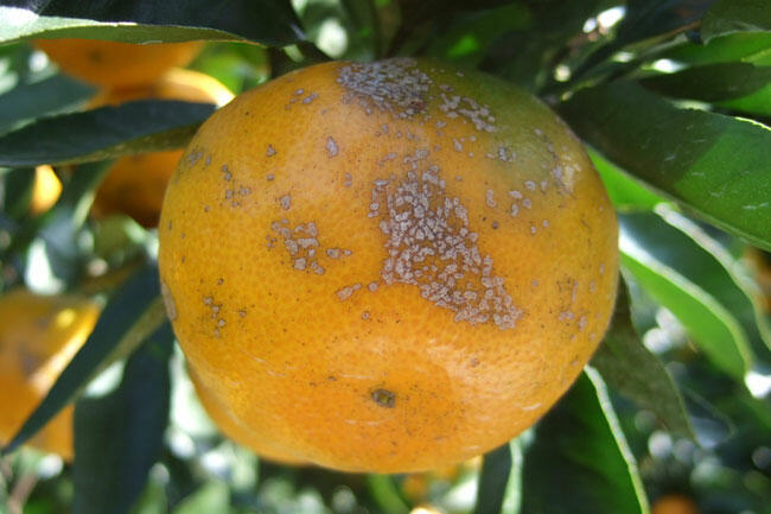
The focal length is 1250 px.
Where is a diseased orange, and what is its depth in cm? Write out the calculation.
Location: (387, 262)
Edge pixels: (163, 270), (615, 255)
Apparent span = sqrt((615 - 163)^2 + (270 - 255)^2) = 452 px
Real span: about 6.8 cm
Depth = focal length * real span / apparent span = 1250 * 6.8 / 452 = 18.8 cm
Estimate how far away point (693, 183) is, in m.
0.20
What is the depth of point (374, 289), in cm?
17.9
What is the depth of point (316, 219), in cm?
18.0
